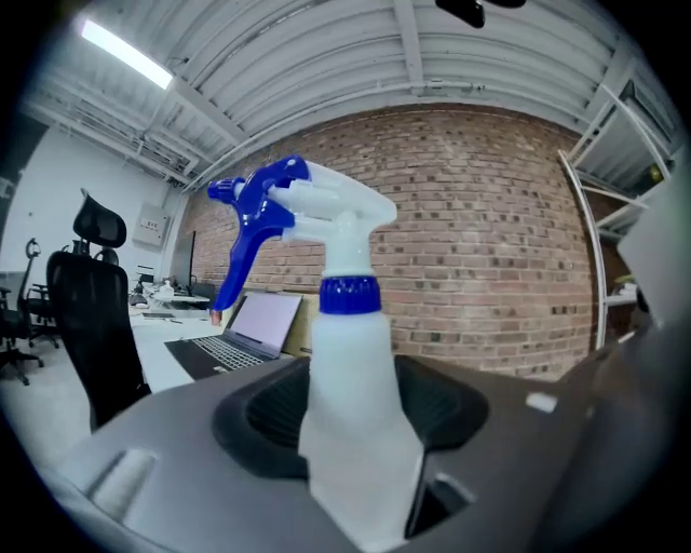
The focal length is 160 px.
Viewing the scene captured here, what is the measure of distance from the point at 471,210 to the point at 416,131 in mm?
648

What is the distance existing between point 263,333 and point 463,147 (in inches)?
54.84

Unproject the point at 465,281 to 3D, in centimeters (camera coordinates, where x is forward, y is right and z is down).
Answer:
(62.6, 51.9, 2.7)

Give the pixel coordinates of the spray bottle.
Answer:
(346, 358)

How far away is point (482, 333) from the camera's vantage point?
569 millimetres

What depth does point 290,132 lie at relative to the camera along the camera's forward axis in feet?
3.727

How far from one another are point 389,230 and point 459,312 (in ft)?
1.620

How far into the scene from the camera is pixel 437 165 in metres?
0.733

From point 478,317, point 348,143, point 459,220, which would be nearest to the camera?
point 478,317

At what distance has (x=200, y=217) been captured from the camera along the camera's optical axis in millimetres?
1406

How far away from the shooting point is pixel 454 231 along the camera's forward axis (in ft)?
2.201

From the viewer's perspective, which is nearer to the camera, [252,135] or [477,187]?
[477,187]

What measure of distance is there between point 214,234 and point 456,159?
192.2cm

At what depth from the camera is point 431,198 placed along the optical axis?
2.372 feet

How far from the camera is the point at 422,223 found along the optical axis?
721 mm

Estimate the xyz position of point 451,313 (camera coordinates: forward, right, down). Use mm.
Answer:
(624, 448, 166)

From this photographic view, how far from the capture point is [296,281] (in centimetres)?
87.0

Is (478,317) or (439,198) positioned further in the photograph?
(439,198)
